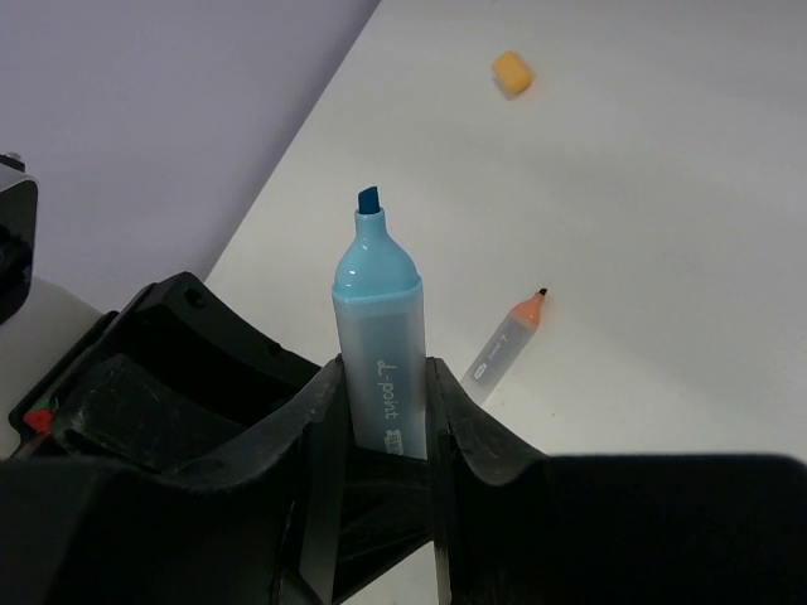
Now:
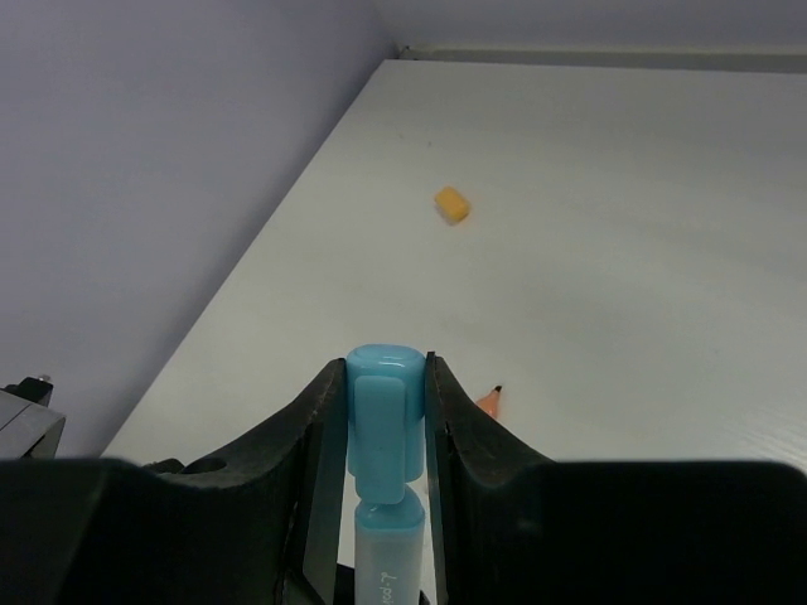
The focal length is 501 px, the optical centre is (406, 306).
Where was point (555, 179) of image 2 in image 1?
[643, 35]
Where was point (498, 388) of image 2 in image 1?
[543, 291]
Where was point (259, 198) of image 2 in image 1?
[308, 74]
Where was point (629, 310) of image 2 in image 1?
[712, 206]
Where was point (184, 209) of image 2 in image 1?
[228, 88]
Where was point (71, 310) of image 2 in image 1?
[126, 196]
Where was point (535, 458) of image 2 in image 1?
on the gripper
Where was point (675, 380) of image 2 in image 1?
[756, 295]
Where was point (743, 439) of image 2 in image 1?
out of view
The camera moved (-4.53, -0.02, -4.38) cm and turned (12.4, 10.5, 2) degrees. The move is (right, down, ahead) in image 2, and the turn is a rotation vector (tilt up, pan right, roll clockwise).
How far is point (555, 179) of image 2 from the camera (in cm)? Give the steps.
Same point in image 1: (643, 35)
Lens distortion: small
Corrected for the turn = (643, 35) rotated by (-12.4, -10.5, -2) degrees = (518, 169)
Shift in x = 518 − 555 = -37 px
Pixels from centre = 518 − 406 = 112 px
Depth = (focal length × move right − pixels from centre × move ahead) ÷ shift = (501 × (-4.53) − 112 × (-4.38)) ÷ (-37) = (-2269.53 − (-490.56)) ÷ (-37) = -1778.97 ÷ (-37) = 48.1 cm
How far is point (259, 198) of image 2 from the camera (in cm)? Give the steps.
Same point in image 1: (308, 74)
Lens distortion: small
Corrected for the turn = (308, 74) rotated by (-12.4, -10.5, -2) degrees = (213, 192)
Shift in x = 213 − 259 = -46 px
Pixels from centre = 213 − 406 = -193 px
Depth = (focal length × move right − pixels from centre × move ahead) ÷ shift = (501 × (-4.53) − (-193) × (-4.38)) ÷ (-46) = (-2269.53 − 845.34) ÷ (-46) = -3114.87 ÷ (-46) = 67.7 cm
